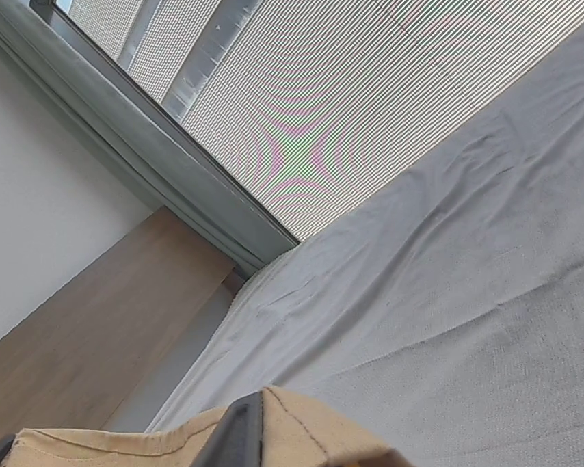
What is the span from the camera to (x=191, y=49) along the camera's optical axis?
1135 millimetres

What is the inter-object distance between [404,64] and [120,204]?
3.759 ft

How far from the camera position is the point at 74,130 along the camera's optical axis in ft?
4.269

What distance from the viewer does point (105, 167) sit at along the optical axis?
4.429ft

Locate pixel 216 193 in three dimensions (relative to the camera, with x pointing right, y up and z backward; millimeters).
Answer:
(-274, 146, -1262)

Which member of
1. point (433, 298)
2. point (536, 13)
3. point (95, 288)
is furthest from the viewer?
point (95, 288)

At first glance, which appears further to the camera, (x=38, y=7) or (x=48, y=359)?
(x=38, y=7)

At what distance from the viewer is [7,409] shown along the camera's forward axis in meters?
0.708

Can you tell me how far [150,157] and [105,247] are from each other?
0.375m

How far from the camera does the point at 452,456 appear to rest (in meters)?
0.247

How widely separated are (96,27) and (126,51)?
0.705 ft

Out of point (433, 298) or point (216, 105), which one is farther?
point (216, 105)

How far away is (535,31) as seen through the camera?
2.485ft

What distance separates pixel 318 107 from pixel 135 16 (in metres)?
0.812

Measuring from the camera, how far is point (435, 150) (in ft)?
2.848

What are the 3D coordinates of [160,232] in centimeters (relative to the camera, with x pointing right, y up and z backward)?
(-50.8, 0.2, -131.3)

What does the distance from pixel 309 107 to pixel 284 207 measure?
15.74 inches

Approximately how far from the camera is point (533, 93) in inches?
24.14

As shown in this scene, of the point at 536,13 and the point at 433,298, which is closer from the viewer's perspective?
the point at 433,298

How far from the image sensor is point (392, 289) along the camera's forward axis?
21.13 inches

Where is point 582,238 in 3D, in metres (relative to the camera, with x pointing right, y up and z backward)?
(0.290, -0.009, -0.299)

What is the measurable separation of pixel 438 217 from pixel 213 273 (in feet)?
3.151

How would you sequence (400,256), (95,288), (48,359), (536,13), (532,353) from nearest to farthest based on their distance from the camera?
(532,353) < (400,256) < (536,13) < (48,359) < (95,288)
